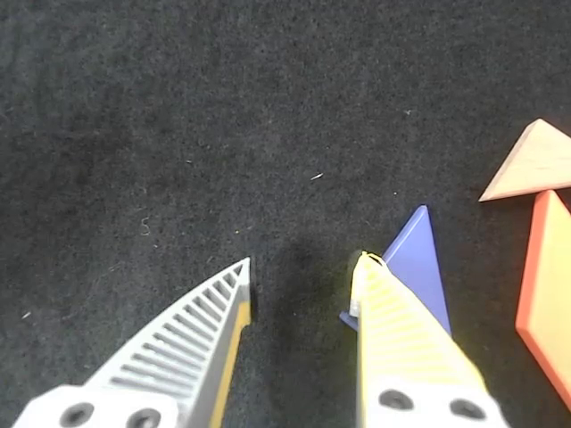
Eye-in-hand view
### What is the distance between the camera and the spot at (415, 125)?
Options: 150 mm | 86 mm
150 mm

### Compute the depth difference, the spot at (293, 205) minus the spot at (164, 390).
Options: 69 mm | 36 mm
69 mm

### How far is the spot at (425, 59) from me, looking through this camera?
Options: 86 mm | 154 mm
154 mm

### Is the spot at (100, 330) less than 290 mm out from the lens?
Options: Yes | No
Yes

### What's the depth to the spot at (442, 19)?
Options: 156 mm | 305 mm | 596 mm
156 mm

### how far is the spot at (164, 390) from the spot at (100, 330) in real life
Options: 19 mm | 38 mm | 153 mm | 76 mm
76 mm

